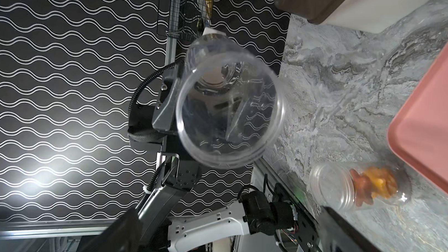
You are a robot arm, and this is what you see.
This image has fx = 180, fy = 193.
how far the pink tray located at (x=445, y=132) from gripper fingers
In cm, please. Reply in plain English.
About 31.6 centimetres straight-line.

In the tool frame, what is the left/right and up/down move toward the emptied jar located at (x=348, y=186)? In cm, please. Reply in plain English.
Aligning the claw with the emptied jar located at (x=348, y=186) in the gripper frame takes 15.3 centimetres right and 10.1 centimetres down.

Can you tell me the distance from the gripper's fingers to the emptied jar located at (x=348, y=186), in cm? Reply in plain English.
About 21.8 centimetres from the emptied jar located at (x=348, y=186).

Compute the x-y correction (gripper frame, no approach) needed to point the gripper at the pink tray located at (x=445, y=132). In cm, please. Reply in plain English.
The alignment correction needed for the pink tray located at (x=445, y=132) in the gripper frame is 27.8 centimetres right and 4.0 centimetres down.

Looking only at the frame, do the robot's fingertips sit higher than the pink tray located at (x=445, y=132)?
No.

